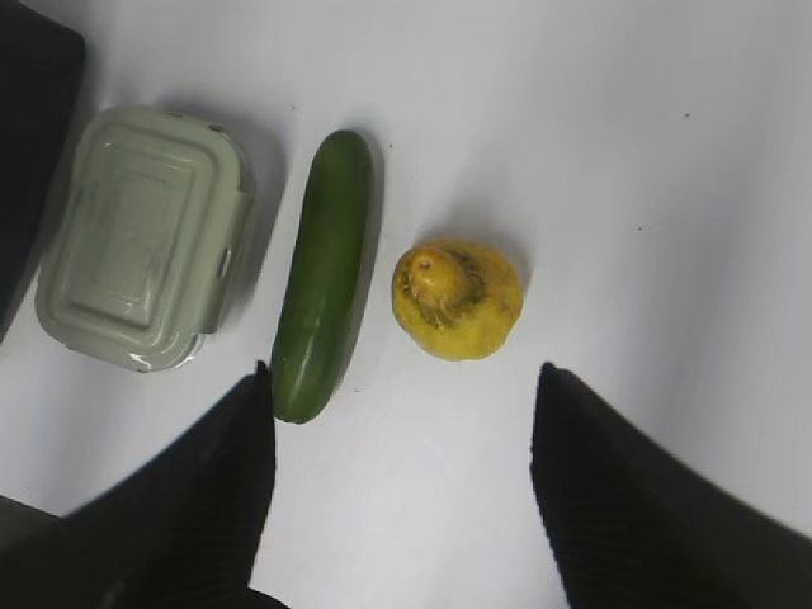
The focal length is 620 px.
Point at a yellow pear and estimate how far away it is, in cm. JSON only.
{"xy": [454, 288], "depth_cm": 30.6}
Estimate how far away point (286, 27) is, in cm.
41.6
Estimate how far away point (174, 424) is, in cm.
41.3
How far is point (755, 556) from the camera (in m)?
0.064
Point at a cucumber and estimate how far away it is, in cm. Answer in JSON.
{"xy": [314, 335], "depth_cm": 35.9}
